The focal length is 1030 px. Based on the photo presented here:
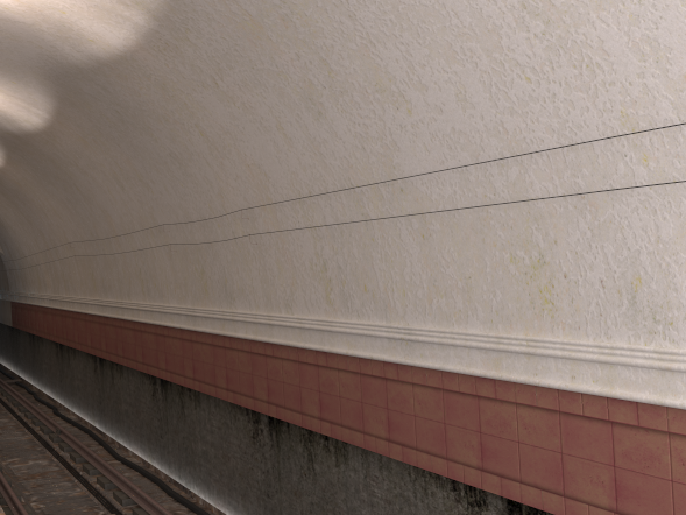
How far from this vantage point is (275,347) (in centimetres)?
913

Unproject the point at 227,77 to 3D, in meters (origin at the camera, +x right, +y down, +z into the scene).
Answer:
(-0.86, -1.34, 7.66)

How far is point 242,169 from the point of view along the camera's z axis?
8.71 m

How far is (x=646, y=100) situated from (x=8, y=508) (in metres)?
9.56

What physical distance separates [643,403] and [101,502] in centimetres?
907

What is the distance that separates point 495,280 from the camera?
19.0ft

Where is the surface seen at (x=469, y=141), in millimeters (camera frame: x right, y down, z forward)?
(684, -625, 5592)

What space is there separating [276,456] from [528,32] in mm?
5809

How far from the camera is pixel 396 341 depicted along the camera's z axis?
22.9 feet

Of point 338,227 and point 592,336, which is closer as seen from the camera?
point 592,336

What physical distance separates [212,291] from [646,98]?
6.94 metres

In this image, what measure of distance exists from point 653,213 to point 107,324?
40.3 feet

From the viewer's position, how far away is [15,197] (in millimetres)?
19022

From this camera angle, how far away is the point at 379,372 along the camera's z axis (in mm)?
7283

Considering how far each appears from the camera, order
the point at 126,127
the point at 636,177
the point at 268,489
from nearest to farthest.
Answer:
the point at 636,177, the point at 268,489, the point at 126,127

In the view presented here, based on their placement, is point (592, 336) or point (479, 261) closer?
point (592, 336)

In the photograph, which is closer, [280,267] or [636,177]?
[636,177]

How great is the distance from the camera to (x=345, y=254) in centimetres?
753

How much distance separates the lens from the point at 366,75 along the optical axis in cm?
611

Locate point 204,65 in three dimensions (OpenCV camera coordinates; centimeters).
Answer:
(-105, -145, 779)

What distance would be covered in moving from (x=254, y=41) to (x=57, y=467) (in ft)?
32.4

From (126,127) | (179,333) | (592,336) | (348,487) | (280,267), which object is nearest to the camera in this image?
(592,336)

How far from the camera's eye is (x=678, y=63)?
161 inches
